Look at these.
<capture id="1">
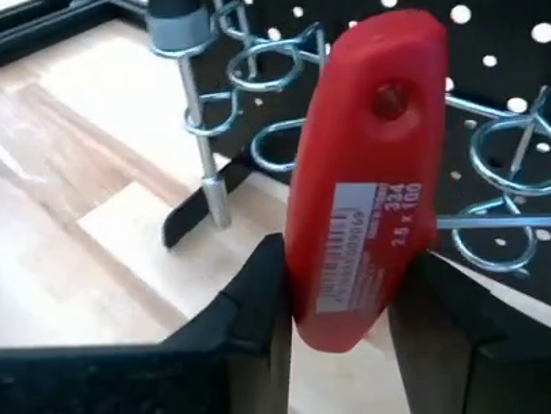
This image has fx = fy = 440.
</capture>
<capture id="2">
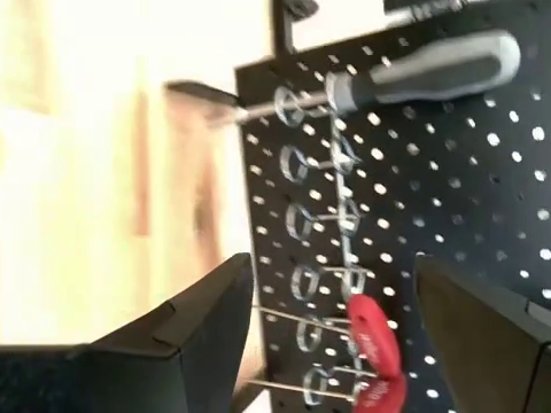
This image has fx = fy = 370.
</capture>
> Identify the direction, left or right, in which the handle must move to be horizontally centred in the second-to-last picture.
Right.
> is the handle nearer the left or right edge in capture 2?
Right.
